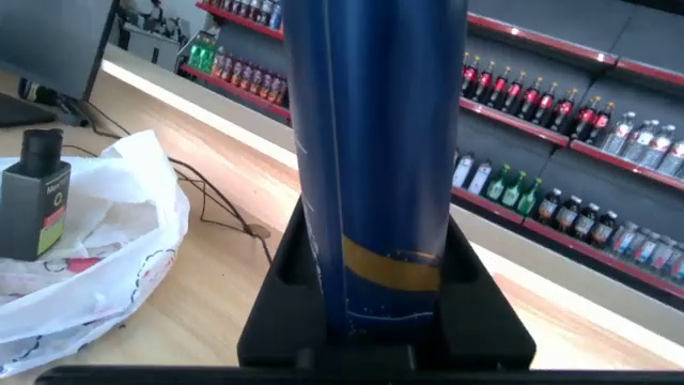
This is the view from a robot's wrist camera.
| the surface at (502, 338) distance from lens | 6.7 cm |
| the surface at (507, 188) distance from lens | 165.6 cm |
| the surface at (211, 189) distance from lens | 59.4 cm |
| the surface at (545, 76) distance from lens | 162.3 cm |
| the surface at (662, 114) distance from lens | 149.4 cm |
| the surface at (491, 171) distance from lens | 178.9 cm |
